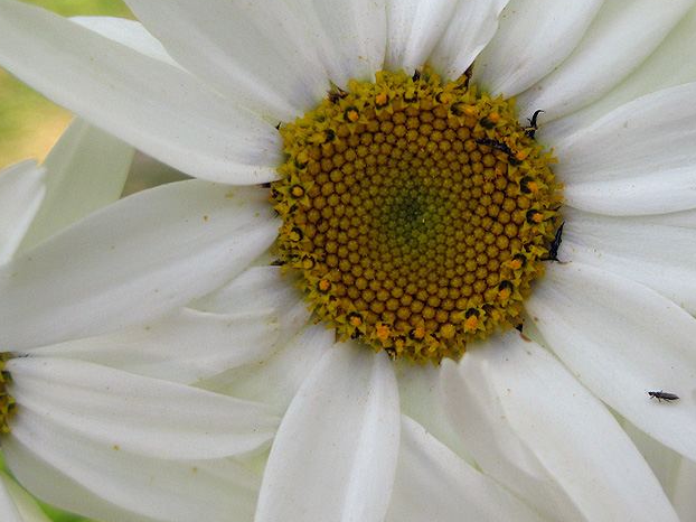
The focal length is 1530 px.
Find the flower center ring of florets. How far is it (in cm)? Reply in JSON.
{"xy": [414, 212], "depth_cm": 8.8}
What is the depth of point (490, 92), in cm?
8.7
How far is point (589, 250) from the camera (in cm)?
8.7
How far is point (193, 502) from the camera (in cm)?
8.7
